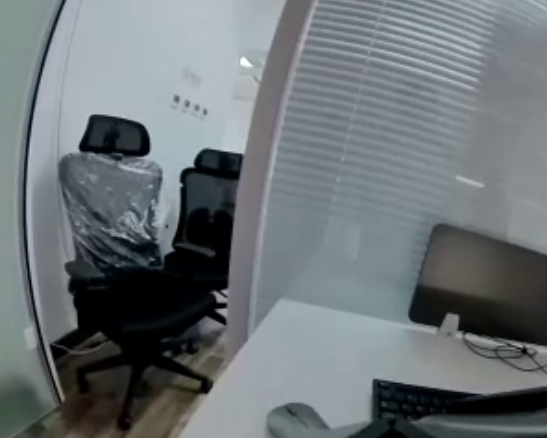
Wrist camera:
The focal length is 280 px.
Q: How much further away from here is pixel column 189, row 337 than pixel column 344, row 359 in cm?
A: 126.8
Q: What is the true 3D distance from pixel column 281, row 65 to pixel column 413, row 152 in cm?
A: 34.4
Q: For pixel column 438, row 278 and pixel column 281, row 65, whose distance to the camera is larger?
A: pixel column 281, row 65
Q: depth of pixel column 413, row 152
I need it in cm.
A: 56.2
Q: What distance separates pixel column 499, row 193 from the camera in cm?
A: 49.6
